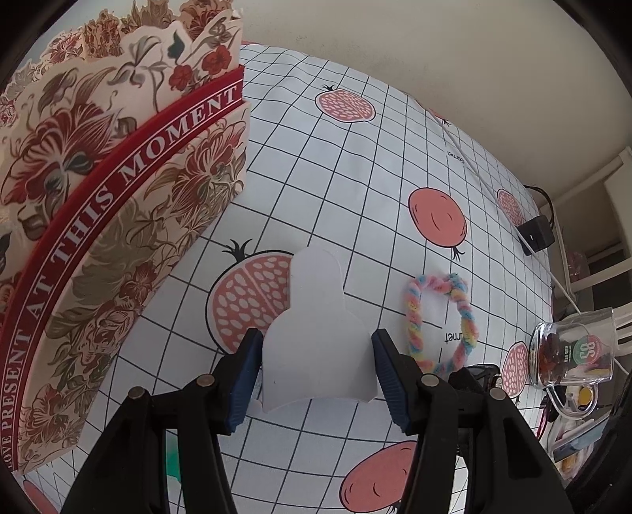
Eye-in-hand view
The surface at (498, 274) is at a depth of 0.193 m.
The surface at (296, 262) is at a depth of 0.138 m.
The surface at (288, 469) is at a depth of 0.106 m.
